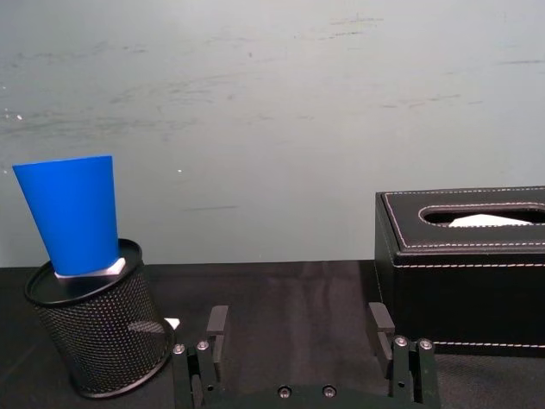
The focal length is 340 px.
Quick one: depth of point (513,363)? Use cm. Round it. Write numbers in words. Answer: twenty-six centimetres
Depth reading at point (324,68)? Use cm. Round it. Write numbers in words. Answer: sixty-one centimetres
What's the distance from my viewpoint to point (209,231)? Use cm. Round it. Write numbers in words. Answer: seventy-seven centimetres
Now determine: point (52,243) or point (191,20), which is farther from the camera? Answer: point (191,20)
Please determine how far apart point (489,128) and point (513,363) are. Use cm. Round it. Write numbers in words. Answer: fifty centimetres
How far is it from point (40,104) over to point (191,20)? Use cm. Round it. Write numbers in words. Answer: thirty-six centimetres
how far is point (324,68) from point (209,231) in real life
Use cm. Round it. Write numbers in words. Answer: forty-two centimetres
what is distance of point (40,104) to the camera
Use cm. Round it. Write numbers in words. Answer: sixty-nine centimetres
